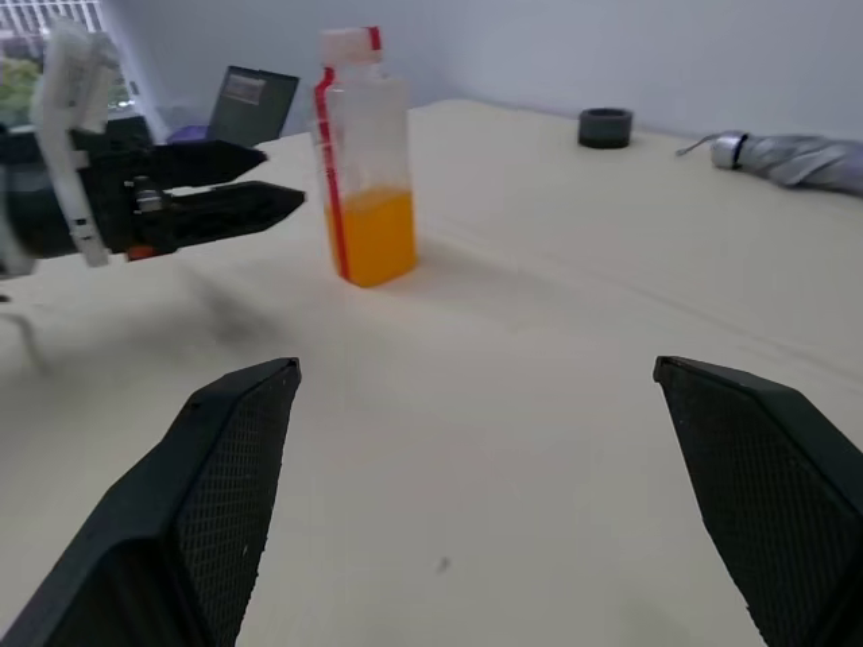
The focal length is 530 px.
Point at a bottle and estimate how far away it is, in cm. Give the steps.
Position in the image: (368, 150)
Endpoints: (355, 29), (370, 286)
Span in the image = sqrt((370 - 355)^2 + (286 - 29)^2) = 257 px
Actual span: about 16.5 cm
Depth = focal length * actual span / span in the image = 530 * 16.5 / 257 = 34.0 cm
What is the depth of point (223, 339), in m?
0.328
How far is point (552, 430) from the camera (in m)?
0.245
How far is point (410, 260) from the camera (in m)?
0.399
